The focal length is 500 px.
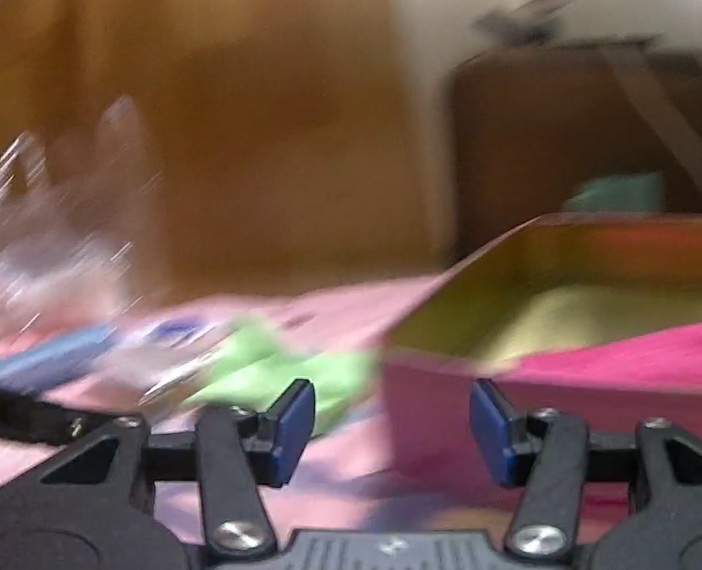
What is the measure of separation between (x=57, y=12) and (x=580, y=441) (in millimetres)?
773

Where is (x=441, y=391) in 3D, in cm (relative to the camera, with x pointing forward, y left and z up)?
(21.2, -3.8, -4.6)

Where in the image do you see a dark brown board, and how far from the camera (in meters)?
(577, 128), 0.506 meters

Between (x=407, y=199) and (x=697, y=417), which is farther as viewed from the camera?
(x=407, y=199)

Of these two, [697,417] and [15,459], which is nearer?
[697,417]

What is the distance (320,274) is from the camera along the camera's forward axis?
61.5cm

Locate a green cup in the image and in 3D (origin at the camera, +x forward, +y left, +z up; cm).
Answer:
(618, 192), at (47.8, -28.2, 9.7)

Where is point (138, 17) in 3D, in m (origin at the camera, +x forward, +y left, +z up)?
(0.542, 0.279, 0.337)

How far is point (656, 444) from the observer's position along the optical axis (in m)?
0.074

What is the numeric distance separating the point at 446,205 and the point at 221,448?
523 mm

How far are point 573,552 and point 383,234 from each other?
21.53 inches

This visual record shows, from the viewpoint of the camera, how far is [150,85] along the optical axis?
1.851 ft

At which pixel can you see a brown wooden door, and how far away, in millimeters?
(211,94), 559 millimeters

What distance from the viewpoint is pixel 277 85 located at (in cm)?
54.7

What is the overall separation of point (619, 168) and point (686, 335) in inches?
12.59

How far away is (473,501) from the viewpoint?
0.214m

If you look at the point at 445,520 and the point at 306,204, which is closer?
the point at 445,520

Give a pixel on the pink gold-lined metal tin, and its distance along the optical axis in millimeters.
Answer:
(694, 410), 148 millimeters

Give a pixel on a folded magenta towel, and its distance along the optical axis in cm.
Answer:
[672,355], 24.4 cm

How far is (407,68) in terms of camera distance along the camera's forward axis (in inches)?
20.71

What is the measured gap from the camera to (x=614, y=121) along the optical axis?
49.7 centimetres

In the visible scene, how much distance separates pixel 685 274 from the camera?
39.3 cm
